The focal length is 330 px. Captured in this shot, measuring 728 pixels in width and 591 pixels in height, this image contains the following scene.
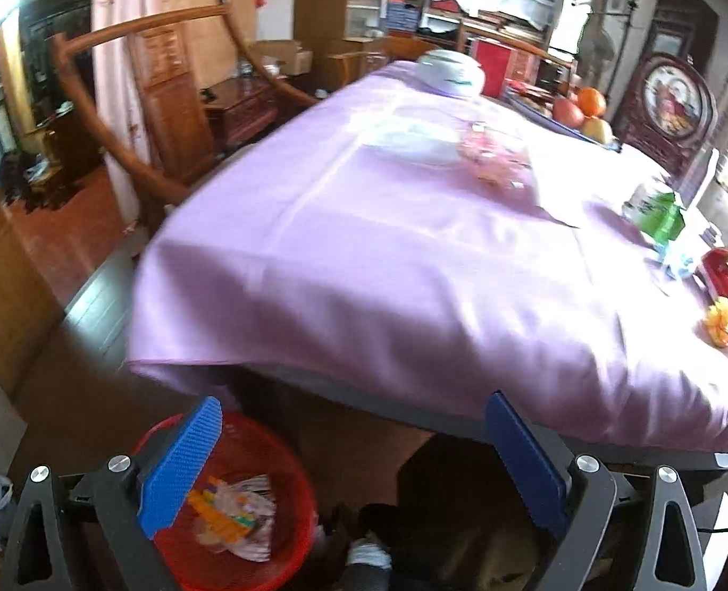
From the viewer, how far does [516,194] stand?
300 mm

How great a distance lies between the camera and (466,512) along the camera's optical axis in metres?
0.28

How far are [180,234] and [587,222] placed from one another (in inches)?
15.07

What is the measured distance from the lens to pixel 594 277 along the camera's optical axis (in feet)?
0.76

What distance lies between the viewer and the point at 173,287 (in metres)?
0.18

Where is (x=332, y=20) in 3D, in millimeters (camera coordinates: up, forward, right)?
(2167, 1900, -225)

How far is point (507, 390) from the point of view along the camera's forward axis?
0.547 feet

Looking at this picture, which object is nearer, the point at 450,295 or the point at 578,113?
the point at 450,295

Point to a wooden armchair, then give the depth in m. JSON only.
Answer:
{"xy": [151, 122], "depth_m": 0.556}

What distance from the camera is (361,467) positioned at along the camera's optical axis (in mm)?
780

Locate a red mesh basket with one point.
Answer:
(270, 567)

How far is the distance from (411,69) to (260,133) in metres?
1.40

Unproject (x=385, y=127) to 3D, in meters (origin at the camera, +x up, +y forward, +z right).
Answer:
(0.202, 0.358, 0.027)

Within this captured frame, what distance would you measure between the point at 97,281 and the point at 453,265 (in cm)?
161.2

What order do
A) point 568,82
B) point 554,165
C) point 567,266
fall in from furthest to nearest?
point 568,82
point 554,165
point 567,266

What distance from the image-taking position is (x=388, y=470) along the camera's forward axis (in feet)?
2.57

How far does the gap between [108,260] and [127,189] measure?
440 mm

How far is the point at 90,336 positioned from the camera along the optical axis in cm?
95.4

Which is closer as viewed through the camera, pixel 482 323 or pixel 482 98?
pixel 482 323
